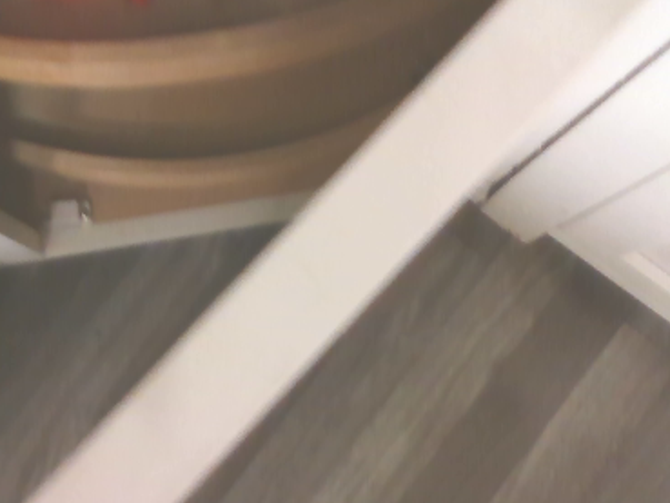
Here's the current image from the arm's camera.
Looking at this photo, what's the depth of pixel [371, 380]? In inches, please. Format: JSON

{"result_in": 39}

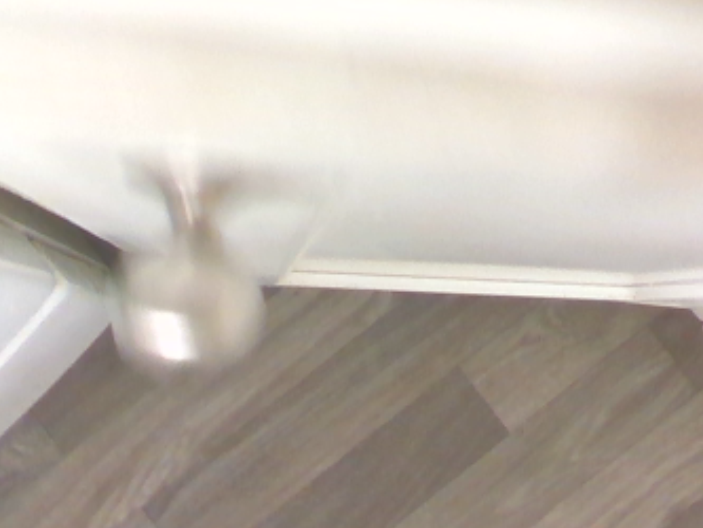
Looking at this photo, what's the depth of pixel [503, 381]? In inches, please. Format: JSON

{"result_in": 39}

